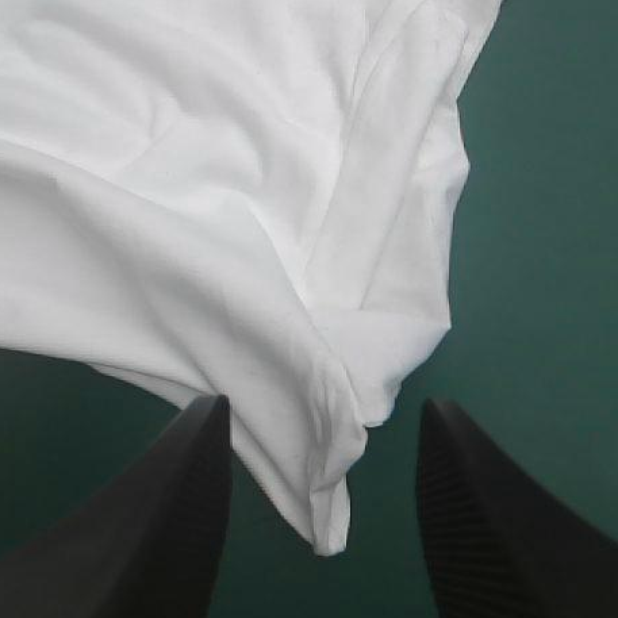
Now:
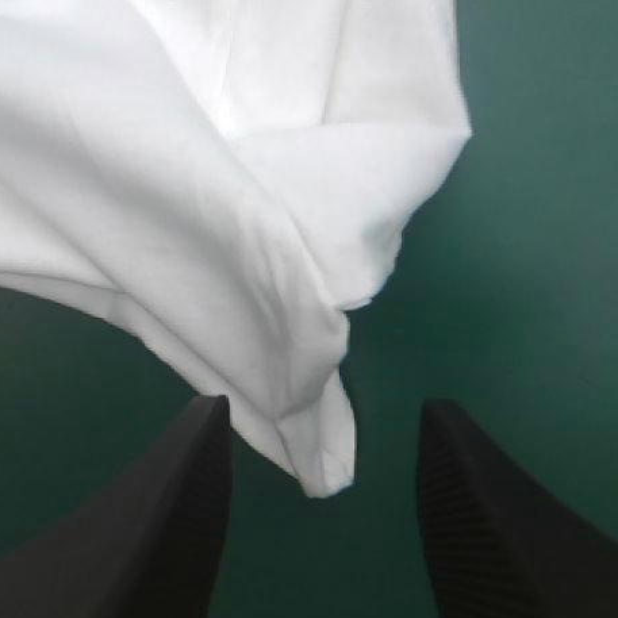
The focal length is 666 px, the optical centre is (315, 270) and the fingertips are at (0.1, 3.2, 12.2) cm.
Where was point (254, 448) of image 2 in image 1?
[284, 517]
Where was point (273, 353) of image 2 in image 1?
[313, 449]
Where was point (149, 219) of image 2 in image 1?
[251, 353]
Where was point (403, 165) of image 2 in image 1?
[409, 342]
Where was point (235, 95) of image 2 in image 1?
[311, 282]
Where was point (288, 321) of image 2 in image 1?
[332, 429]
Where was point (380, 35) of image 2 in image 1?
[403, 261]
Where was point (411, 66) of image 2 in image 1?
[420, 282]
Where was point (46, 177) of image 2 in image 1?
[190, 318]
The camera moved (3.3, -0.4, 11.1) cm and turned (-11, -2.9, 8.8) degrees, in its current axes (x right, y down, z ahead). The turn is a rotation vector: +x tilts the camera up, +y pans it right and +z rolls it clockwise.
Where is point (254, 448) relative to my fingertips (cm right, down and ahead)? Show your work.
Match in image 1: (284, 517)
Lens distortion: small
With the camera's turn undone = (284, 517) rotated by (11, 2.9, -8.8) degrees = (345, 379)
Parallax in x = 345 - 254 = 91 px
Pixels from centre = 345 - 315 = 30 px
Depth = (focal length * move right - pixels from centre * move ahead) / parallax = (666 * 3.3 - 30 * 11.1) / 91 = (2197.8 - 333) / 91 = 1864.8 / 91 = 20.5 cm
Right of the camera = (x - centre x) * depth / focal length = (254 - 315) * 20.5 / 666 = -1.9 cm
Down from the camera = (y - centre y) * depth / focal length = (448 - 270) * 20.5 / 666 = 5.5 cm
Offset = (right, down, depth) - fingertips = (-1.9, 5.5, 20.5) - (0.1, 3.2, 12.2) = (-2.0, 2.3, 8.3) cm
Is that point where the fingertips would close? no
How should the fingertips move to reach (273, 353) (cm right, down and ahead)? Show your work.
Match in image 1: (313, 449)
Lens distortion: small
With the camera's turn undone = (313, 449) rotated by (11, 2.9, -8.8) degrees = (363, 313)
Parallax in x = 363 - 273 = 90 px
Pixels from centre = 363 - 315 = 48 px
Depth = (focal length * move right - pixels from centre * move ahead) / parallax = (666 * 3.3 - 48 * 11.1) / 90 = (2197.8 - 532.8) / 90 = 1665 / 90 = 18.5 cm
Right of the camera = (x - centre x) * depth / focal length = (273 - 315) * 18.5 / 666 = -1.2 cm
Down from the camera = (y - centre y) * depth / focal length = (353 - 270) * 18.5 / 666 = 2.3 cm
Offset = (right, down, depth) - fingertips = (-1.2, 2.3, 18.5) - (0.1, 3.2, 12.2) = (-1.3, -0.9, 6.3) cm
Is that point where the fingertips would close? no
